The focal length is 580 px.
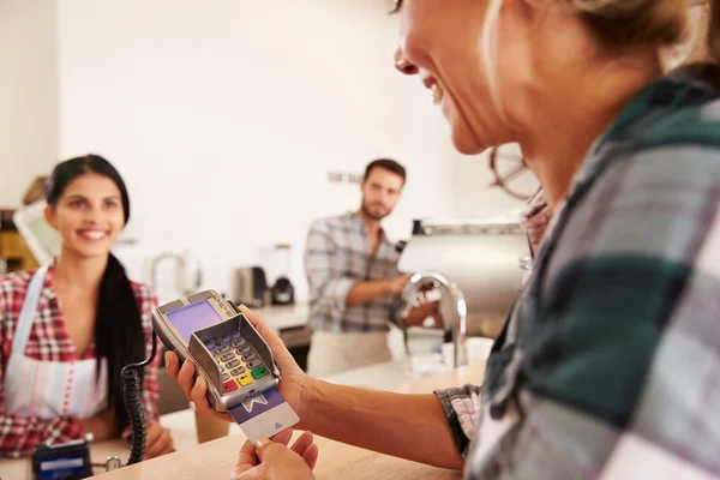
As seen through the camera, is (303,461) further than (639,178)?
Yes

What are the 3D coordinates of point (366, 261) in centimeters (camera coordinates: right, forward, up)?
(3, 297, -11)

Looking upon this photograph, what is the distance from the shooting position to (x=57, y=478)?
1055 mm

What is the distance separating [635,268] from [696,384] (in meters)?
0.07

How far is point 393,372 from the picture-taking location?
6.54ft

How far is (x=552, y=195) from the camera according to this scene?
1.83ft

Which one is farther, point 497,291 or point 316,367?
point 316,367

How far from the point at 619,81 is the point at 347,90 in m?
4.37

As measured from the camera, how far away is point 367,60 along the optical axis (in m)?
4.87

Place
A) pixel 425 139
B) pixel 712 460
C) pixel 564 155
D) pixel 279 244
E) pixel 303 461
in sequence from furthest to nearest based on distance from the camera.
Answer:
pixel 425 139 → pixel 279 244 → pixel 303 461 → pixel 564 155 → pixel 712 460

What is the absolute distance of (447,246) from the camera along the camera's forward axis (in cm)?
201

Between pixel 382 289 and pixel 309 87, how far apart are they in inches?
88.1

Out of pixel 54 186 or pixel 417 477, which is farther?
pixel 54 186

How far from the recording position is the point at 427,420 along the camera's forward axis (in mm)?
838

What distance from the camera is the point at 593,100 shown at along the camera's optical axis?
1.57 feet

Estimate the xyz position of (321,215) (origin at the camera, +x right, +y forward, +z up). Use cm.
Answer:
(-30, 454, 19)

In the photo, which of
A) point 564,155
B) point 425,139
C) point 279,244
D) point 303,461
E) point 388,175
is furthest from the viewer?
point 425,139

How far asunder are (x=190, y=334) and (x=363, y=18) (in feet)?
14.8

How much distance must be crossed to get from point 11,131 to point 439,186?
3603 millimetres

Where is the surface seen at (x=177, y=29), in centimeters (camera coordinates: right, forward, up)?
(-111, 356, 128)

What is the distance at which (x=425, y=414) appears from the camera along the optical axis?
2.77ft

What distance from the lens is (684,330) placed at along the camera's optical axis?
312mm

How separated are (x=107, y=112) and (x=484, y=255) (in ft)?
7.78
